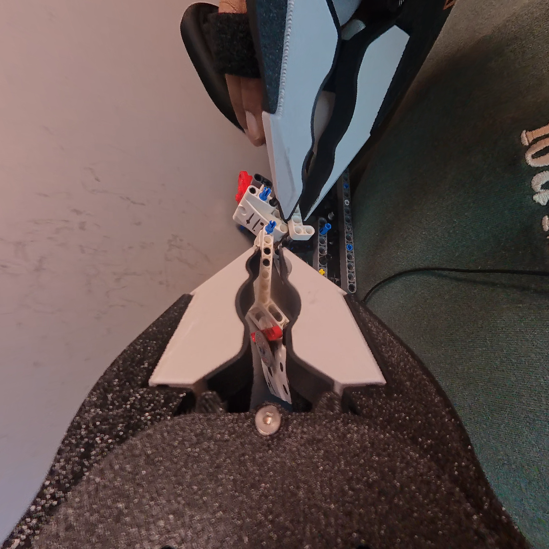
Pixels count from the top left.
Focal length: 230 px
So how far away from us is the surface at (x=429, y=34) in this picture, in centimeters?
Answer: Approximately 11.1 centimeters
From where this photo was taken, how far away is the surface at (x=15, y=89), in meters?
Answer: Approximately 0.126 meters
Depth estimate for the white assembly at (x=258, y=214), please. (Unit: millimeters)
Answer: Approximately 164 millimeters
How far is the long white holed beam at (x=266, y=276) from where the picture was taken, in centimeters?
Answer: Approximately 14.3 centimeters
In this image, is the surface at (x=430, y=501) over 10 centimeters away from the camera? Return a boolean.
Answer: False
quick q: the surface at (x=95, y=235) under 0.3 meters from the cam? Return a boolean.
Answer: True
